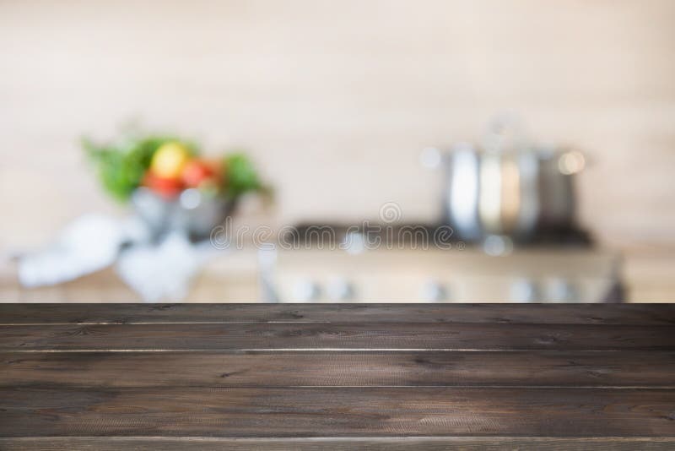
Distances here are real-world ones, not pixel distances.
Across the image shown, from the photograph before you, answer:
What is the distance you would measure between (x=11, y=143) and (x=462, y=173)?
1352 millimetres

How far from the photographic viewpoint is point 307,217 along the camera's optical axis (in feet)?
6.48

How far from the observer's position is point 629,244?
1.74 m

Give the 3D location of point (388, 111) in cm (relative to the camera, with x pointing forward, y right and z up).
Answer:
(195, 15, 33)

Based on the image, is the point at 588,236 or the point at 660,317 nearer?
the point at 660,317

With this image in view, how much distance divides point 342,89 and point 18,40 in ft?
3.19

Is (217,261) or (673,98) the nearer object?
(217,261)

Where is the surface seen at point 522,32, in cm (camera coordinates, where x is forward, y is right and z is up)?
(192, 53, 55)

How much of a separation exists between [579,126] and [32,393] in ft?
5.81

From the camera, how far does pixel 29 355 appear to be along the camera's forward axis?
55 centimetres

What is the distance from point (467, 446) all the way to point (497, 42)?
1.68 m

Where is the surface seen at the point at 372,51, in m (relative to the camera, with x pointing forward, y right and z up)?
(1.93, 0.10, 0.50)

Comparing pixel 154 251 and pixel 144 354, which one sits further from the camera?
pixel 154 251

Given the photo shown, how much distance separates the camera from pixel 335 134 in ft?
6.46

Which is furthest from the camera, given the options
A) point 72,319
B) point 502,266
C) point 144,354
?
point 502,266

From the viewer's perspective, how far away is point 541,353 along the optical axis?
56cm

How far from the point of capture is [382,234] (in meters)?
1.73

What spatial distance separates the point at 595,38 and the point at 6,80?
173 cm

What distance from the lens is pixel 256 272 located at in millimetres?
1544

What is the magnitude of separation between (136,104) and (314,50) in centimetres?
55

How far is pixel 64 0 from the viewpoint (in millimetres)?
1964

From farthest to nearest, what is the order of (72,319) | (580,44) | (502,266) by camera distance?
(580,44)
(502,266)
(72,319)

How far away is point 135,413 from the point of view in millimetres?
449
